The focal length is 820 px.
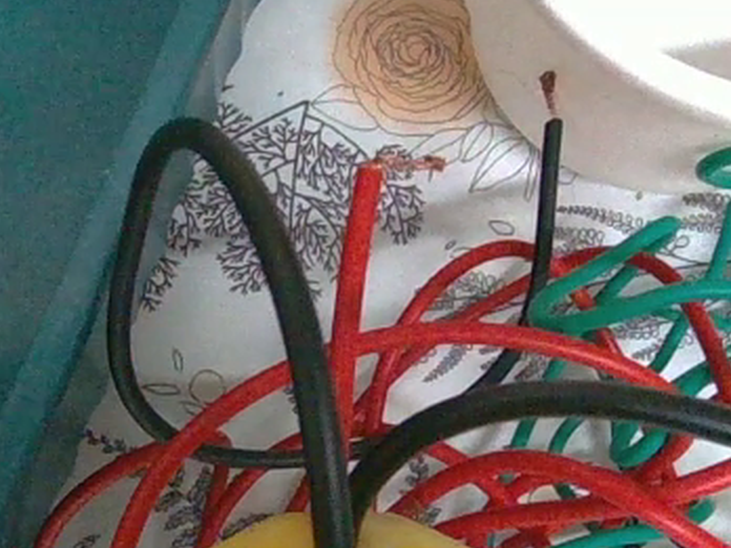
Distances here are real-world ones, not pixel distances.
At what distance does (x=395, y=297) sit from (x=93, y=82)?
3.26 inches

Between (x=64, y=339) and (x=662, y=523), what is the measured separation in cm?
10.1

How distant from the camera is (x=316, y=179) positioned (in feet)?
0.594

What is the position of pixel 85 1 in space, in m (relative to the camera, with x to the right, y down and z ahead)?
(-0.065, -0.063, 0.185)

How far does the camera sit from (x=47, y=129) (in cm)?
17.7

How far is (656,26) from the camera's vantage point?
19.2 centimetres

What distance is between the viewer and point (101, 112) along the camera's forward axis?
179 mm

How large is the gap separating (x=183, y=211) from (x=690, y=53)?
12.1 centimetres

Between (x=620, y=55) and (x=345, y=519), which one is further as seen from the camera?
(x=620, y=55)

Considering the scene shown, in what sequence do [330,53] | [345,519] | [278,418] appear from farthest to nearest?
[330,53] → [278,418] → [345,519]

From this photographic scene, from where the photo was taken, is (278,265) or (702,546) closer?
(278,265)

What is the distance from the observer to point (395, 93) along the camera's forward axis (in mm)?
187

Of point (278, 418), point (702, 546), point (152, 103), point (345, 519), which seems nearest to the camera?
point (345, 519)

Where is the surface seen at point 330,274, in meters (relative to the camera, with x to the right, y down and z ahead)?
(-0.008, 0.000, 0.176)

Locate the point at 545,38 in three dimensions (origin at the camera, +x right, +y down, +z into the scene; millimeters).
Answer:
(28, -37, 128)

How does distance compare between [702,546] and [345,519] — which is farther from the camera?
[702,546]

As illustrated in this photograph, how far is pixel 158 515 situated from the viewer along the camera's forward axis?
16.2 cm

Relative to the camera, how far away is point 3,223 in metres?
0.172

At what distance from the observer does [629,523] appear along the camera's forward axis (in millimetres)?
157

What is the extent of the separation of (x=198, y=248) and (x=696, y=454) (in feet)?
0.367

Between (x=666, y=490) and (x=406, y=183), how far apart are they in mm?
81

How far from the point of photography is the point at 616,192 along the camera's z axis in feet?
0.604

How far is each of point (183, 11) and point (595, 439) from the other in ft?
0.379
